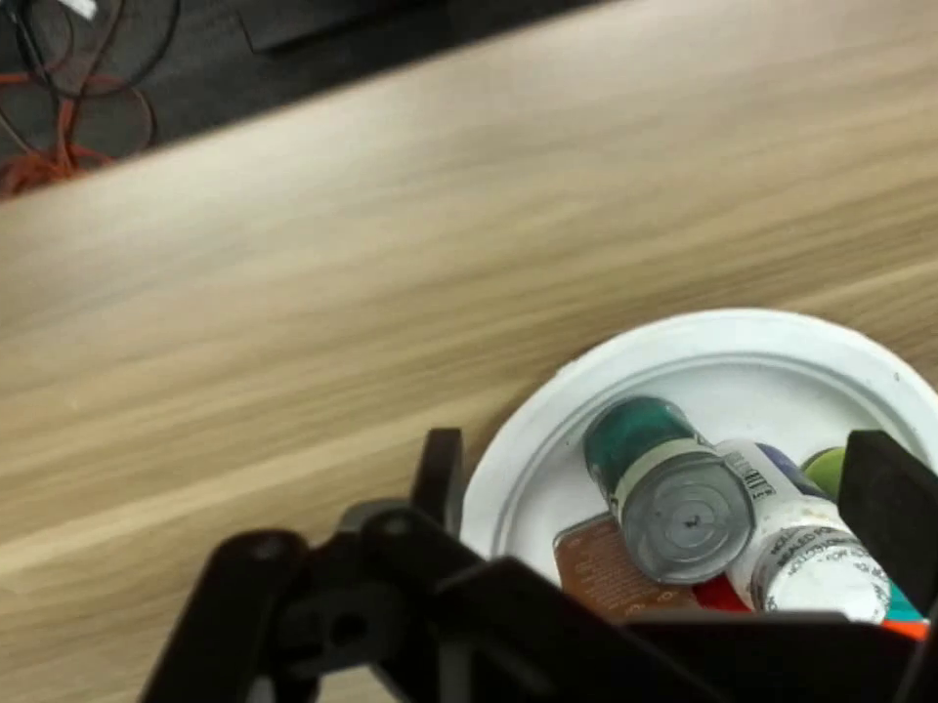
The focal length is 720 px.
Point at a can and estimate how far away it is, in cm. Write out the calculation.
Position in the image: (675, 494)
Edges: (613, 515), (722, 462)
Size in the image = √((722 − 613)² + (515 − 462)²) = 121 px
Physical size ≈ 3.6 cm
Depth = focal length × physical size / size in the image = 720 × 3.6 / 121 = 21.4 cm
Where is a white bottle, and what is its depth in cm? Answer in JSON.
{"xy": [805, 567], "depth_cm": 19.8}
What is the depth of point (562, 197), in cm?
26.6
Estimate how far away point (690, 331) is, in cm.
26.5
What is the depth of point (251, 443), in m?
0.28
